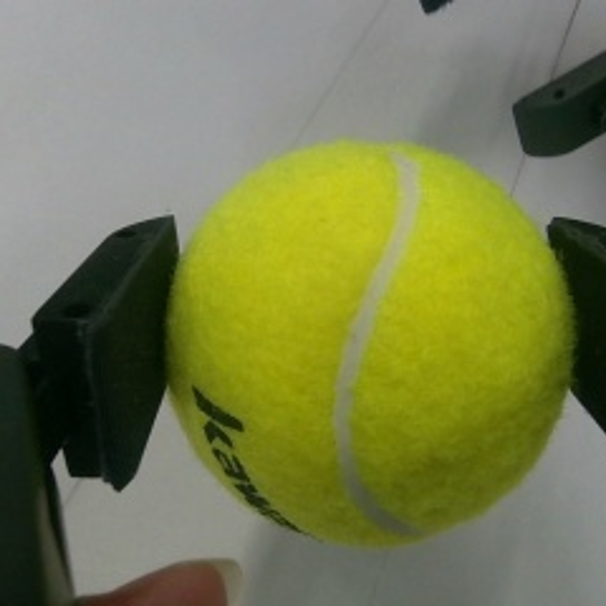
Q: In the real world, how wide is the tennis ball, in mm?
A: Around 64 millimetres, I'd say.
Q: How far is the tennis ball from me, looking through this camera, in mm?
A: About 72 millimetres.
